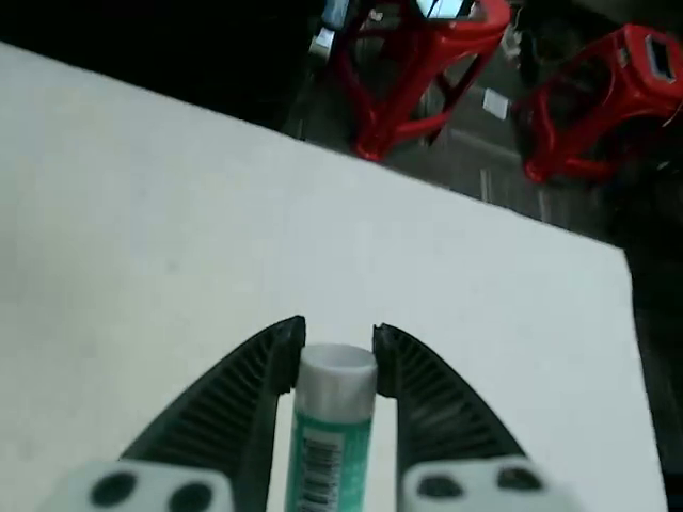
### Along the optical axis, what's the offset from pixel (x=377, y=290) to pixel (x=541, y=15) in millimeters?
about 1687 mm

### Calculate the distance from the glue stick at pixel (x=332, y=437) to pixel (x=279, y=379). In millimeters, please.
about 20 mm

### How far back from the lens is the glue stick at pixel (x=332, y=437) in millimeters?
about 118 mm

### I'd like the distance from the camera to pixel (x=279, y=379). In millimeters, please.
about 114 mm

### From this vantage point, how far off is pixel (x=220, y=125) in millimeters?
about 414 mm

